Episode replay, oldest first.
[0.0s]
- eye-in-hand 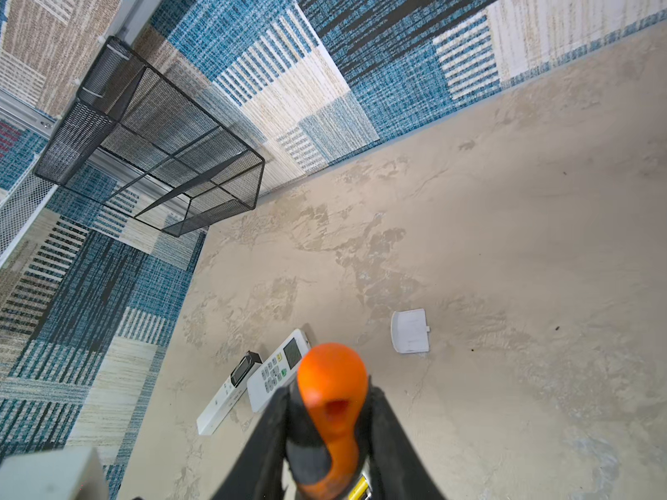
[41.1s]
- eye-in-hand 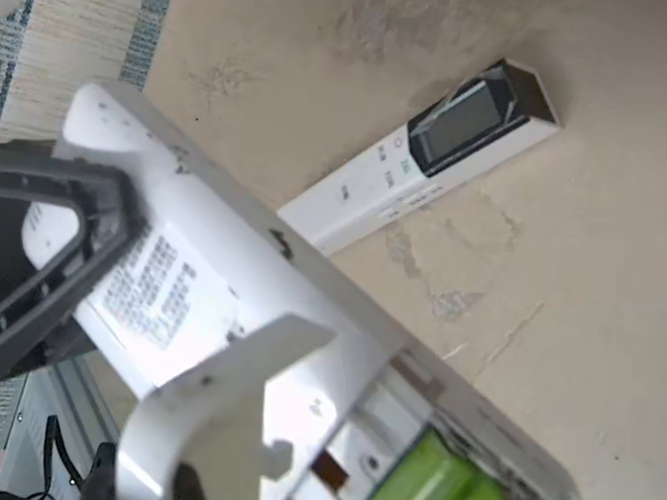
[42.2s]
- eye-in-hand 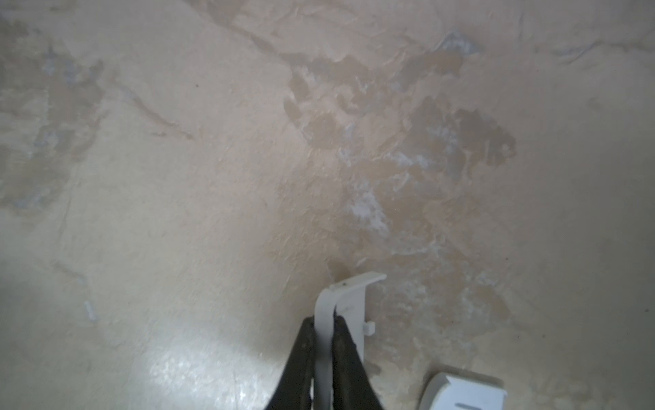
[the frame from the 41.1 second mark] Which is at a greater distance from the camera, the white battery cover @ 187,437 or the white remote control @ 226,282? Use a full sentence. Of the two, the white battery cover @ 187,437 and the white remote control @ 226,282, the farther is the white remote control.
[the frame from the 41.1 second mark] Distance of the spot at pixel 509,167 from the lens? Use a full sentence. In camera coordinates, the spot at pixel 509,167 has a depth of 326 mm.
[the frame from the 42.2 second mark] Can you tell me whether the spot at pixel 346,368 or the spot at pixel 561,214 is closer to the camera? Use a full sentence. Of the two, the spot at pixel 346,368 and the spot at pixel 561,214, the one nearest the camera is the spot at pixel 346,368.
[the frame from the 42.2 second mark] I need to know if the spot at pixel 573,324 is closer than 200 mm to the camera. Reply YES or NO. YES
